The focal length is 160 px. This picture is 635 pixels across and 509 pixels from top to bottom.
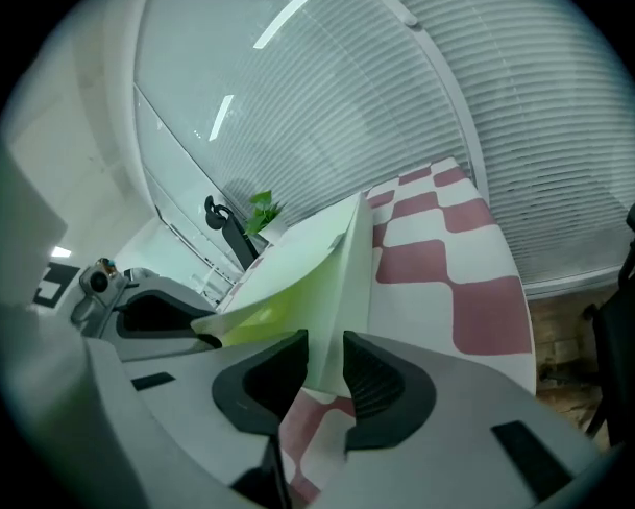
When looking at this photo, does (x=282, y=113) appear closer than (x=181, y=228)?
Yes

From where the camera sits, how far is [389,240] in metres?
0.232

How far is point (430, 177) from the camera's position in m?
0.279

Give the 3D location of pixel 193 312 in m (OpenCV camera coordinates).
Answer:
(-0.093, 0.043, 0.097)

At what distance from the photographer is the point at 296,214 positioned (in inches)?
29.56

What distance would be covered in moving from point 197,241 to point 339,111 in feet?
7.994

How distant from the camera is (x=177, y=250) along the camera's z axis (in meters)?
2.735

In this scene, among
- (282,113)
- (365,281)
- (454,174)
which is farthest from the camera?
(282,113)

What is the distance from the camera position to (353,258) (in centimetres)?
17.9

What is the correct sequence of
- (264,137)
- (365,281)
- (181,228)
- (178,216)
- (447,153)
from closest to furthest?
(365,281)
(447,153)
(264,137)
(178,216)
(181,228)

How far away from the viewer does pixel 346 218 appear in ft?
0.779

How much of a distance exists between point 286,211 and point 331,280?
0.677m

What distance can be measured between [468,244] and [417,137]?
36.9 centimetres

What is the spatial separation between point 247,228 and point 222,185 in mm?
515

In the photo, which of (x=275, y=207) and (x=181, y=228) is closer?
(x=275, y=207)

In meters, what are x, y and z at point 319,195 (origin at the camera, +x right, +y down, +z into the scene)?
(0.008, -0.239, 0.614)

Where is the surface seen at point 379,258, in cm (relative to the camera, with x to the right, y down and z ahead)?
(9.0, 0.5, 22.0)

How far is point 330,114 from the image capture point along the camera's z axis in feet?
1.216

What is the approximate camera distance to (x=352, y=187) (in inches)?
20.56

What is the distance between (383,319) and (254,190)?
819 millimetres

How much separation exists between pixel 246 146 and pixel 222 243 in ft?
3.983

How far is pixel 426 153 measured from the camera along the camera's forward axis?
0.336m
